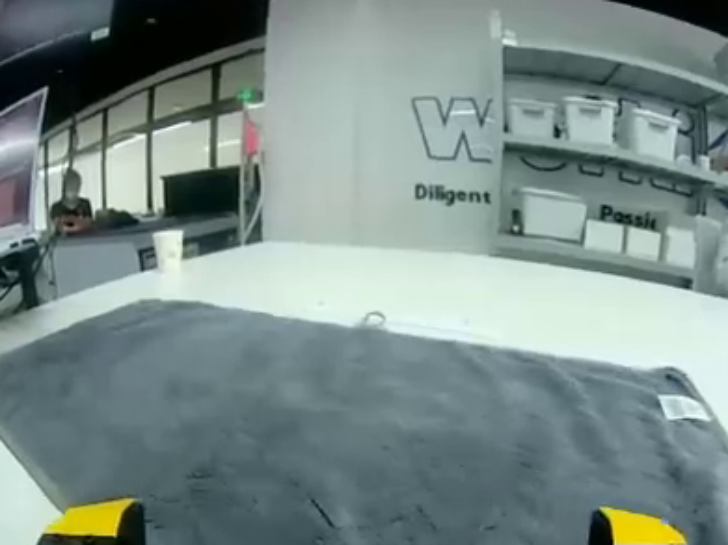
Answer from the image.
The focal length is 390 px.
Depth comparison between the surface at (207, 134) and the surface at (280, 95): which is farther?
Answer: the surface at (207, 134)
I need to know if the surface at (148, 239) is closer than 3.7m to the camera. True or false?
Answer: true
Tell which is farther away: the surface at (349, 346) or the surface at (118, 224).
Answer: the surface at (118, 224)
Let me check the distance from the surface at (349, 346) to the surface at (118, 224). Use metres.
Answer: 2.63m
